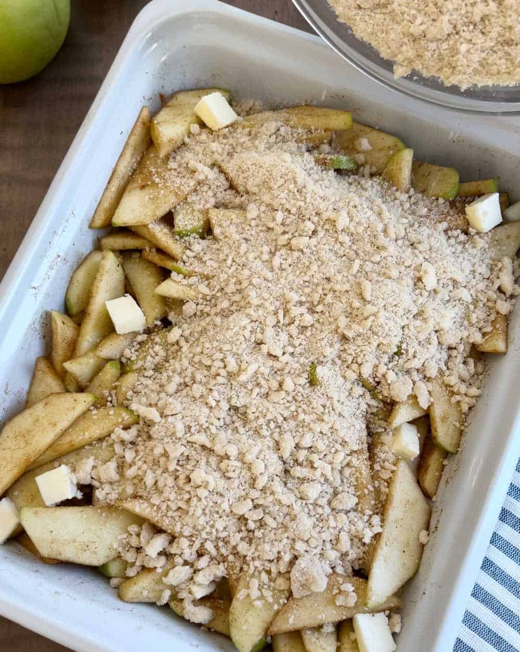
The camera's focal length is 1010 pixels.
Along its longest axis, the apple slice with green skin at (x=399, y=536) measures six centimetres.
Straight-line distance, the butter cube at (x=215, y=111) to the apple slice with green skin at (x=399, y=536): twenty-one centimetres.
